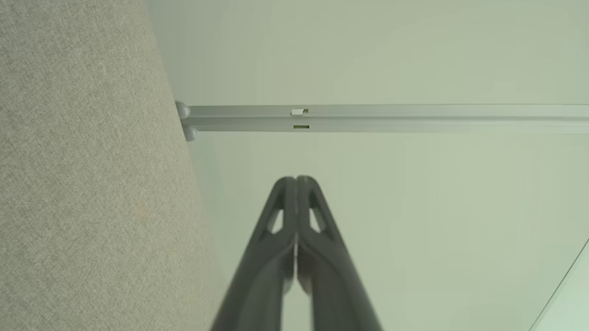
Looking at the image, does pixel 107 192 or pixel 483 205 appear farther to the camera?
pixel 483 205

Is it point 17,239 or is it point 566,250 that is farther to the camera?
point 566,250

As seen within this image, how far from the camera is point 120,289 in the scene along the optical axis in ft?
0.95

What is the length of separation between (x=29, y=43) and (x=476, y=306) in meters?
1.01

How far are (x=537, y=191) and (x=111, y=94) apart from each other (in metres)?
0.75

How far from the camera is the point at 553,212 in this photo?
0.71m

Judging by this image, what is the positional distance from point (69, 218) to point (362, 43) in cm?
46.4

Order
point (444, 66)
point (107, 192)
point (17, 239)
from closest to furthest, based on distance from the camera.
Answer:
point (17, 239) → point (107, 192) → point (444, 66)

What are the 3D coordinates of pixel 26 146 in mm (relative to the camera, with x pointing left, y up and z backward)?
(155, 11, -198)

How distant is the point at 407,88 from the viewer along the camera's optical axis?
579 mm

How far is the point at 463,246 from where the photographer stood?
775mm

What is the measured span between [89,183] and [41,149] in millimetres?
51

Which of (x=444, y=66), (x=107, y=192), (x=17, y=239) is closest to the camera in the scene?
(x=17, y=239)

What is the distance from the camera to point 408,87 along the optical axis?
1.900 ft

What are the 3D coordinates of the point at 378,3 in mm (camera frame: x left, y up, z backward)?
(-122, 233, -515)

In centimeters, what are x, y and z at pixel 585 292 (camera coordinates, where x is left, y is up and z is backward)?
(-68.8, -30.0, -83.0)

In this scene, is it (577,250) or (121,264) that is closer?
(121,264)

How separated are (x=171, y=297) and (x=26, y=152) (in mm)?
245

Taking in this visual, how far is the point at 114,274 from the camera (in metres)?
0.28

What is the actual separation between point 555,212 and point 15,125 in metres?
0.86

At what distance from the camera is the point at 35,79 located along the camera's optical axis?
206 millimetres

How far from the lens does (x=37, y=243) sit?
205 millimetres

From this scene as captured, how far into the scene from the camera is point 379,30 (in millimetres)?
534
